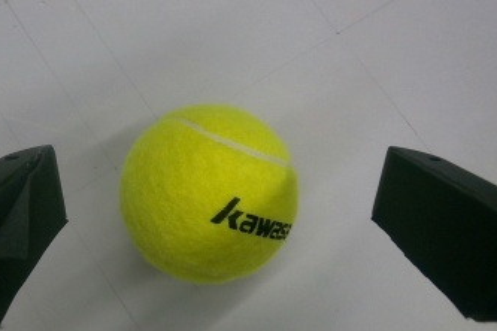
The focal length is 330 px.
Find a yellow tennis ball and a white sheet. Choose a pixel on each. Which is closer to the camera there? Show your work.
Yellow tennis ball: pixel (209, 194), depth ~ 9.4 cm
White sheet: pixel (349, 67), depth ~ 18.9 cm
Compare the depths: 9.4 < 18.9
Answer: yellow tennis ball
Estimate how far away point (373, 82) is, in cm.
18.9
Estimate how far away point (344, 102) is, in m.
0.183
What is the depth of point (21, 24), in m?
0.161
